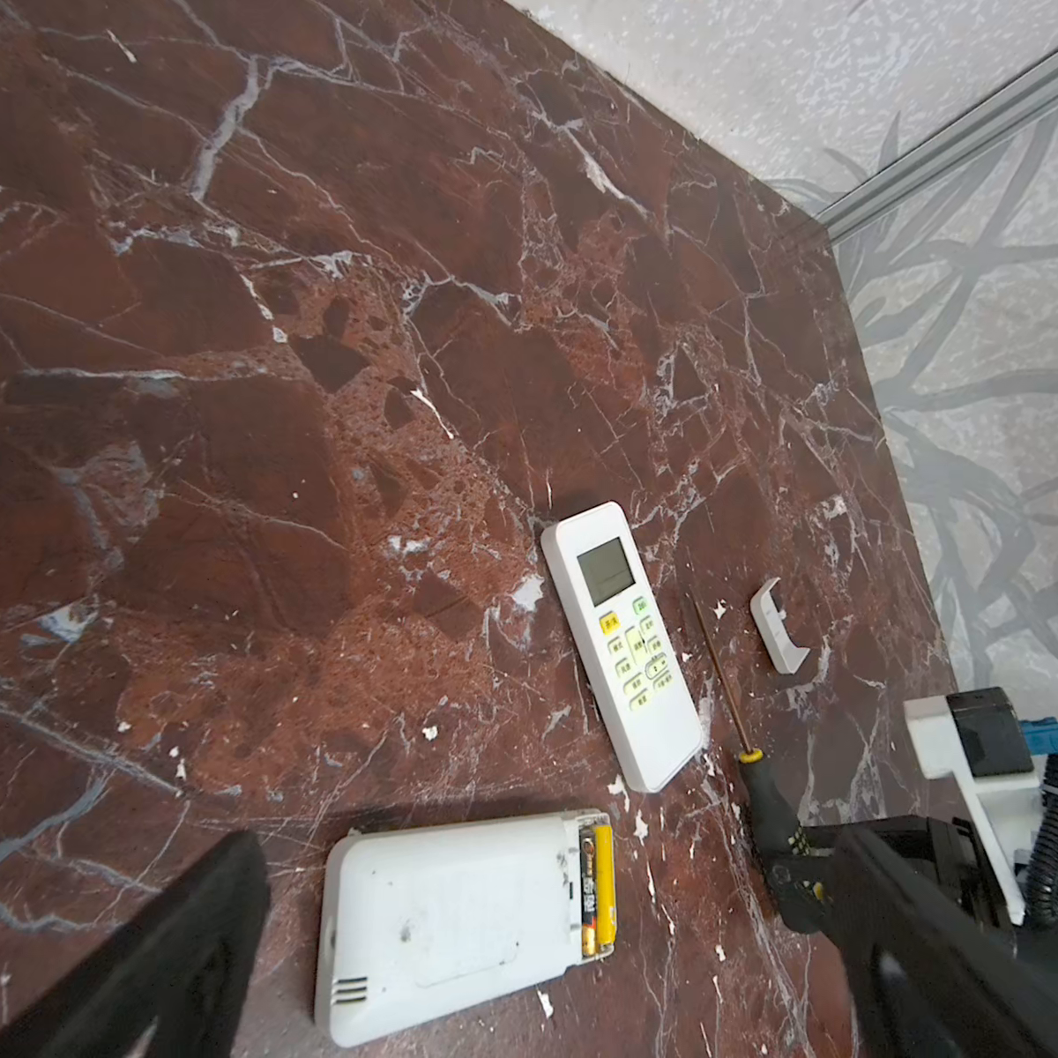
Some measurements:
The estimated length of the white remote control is 13.0 centimeters.
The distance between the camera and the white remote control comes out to 29.6 centimeters.
